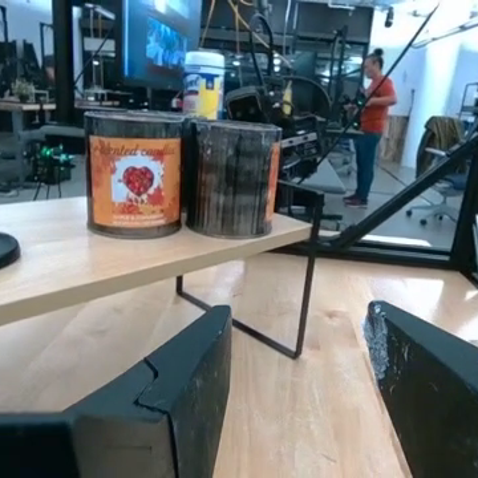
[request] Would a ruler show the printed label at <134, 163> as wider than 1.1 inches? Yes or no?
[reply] Yes
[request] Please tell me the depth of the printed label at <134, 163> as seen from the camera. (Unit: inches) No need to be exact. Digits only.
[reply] 12
